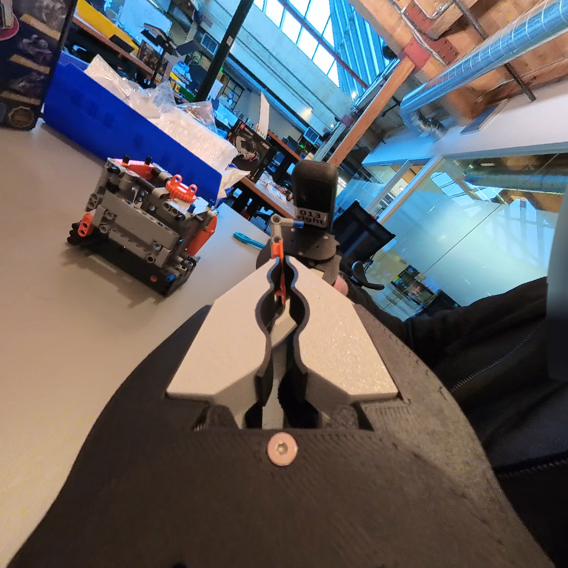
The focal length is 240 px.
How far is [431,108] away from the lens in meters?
4.45

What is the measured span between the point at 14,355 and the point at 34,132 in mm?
379

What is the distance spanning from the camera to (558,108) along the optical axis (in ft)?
7.41

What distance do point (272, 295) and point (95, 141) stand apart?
480mm

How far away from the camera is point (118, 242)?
227mm

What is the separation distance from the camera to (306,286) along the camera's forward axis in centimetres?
10.6

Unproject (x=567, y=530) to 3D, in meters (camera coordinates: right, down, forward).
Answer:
(0.206, 0.180, 0.173)

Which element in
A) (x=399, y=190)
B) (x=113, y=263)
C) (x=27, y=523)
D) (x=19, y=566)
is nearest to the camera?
(x=19, y=566)

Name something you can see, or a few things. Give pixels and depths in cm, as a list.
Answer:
- pale table [46,307]: 17.7 cm
- blue bin [117,129]: 38.0 cm
- blue pin [297,224]: 18.3 cm

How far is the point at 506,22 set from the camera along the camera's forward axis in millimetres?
2636

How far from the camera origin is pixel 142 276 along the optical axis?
25.1 centimetres

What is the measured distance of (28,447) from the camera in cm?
12.3

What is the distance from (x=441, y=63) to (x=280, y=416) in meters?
4.78

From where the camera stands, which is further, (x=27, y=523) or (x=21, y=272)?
(x=21, y=272)

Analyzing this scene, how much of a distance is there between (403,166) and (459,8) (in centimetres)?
247.7

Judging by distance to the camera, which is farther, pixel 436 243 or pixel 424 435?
pixel 436 243

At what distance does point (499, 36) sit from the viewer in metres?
1.96

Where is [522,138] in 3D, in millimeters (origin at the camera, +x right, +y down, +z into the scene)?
(2449, -1495, 2450)
